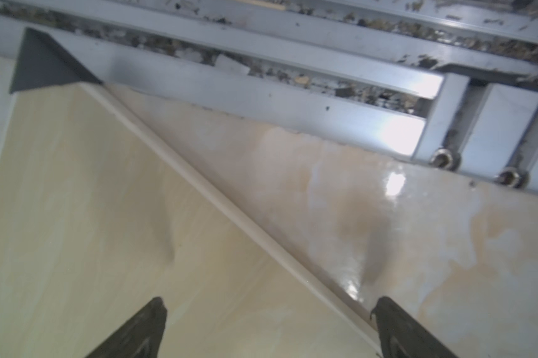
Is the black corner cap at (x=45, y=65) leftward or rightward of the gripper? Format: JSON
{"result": "left"}
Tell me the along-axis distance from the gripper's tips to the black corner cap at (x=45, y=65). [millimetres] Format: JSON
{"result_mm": 43}
